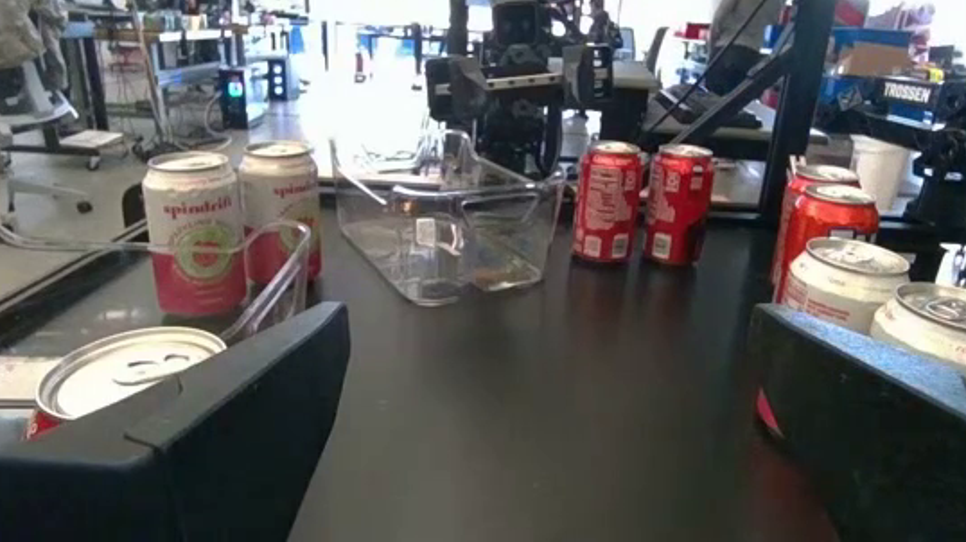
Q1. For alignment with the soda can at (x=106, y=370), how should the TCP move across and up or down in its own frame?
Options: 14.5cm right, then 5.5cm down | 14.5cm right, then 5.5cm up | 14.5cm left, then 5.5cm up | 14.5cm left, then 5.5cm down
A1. 14.5cm left, then 5.5cm down

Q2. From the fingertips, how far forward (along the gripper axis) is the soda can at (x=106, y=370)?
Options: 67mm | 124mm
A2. 67mm

